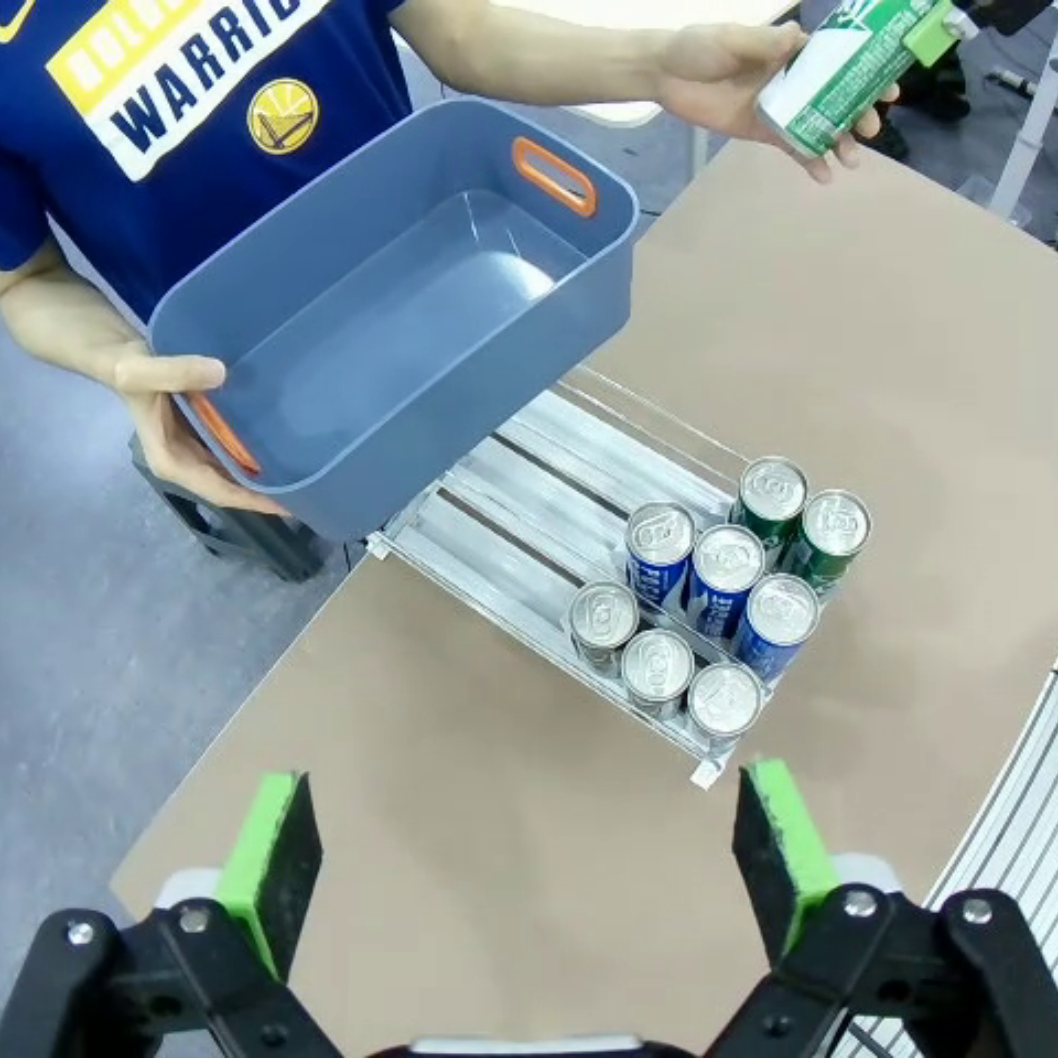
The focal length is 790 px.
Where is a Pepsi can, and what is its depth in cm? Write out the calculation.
Pixel: (660, 527)
Opposite edges: (629, 554), (691, 554)
Size in the image = 691 - 629 = 62 px
Physical size ≈ 4.4 cm
Distance from the camera = focal length * physical size / size in the image = 790 * 4.4 / 62 = 56.1 cm
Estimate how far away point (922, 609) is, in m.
0.654
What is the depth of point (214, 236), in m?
0.592
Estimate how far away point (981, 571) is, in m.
0.656
